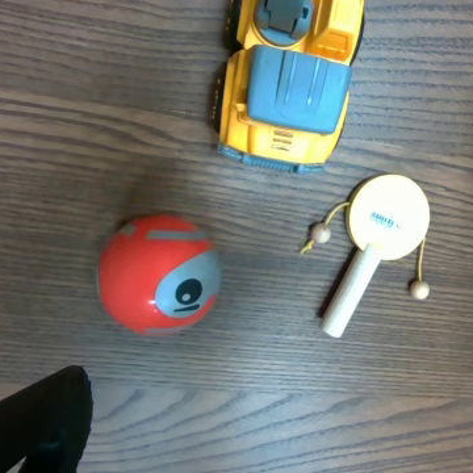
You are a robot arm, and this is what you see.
Prompt: Is the x-value of the red ball at (158, 267) larger than that of the pale yellow disc toy at (388, 214) in the image?
A. no
B. yes
Response: A.

Prompt: Name the side of the red ball at (158, 267) where the pale yellow disc toy at (388, 214) is, right or left.
A. right
B. left
Response: A.

